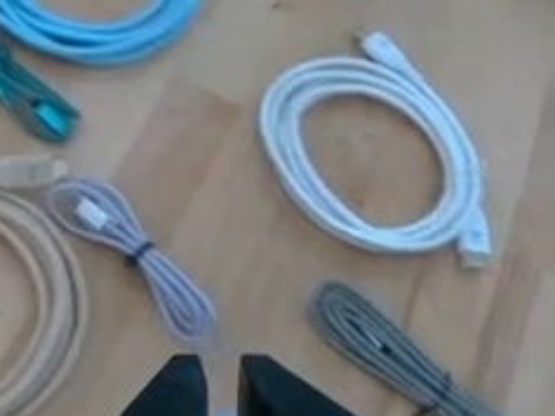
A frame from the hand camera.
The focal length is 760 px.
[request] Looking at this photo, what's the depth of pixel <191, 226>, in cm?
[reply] 43.3cm
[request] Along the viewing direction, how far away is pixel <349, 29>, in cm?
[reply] 55.1cm
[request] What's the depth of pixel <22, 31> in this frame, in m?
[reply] 0.439m
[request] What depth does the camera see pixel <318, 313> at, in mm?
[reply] 430mm
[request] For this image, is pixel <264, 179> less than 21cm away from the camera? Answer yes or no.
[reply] no
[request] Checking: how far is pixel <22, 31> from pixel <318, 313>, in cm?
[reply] 23.8cm
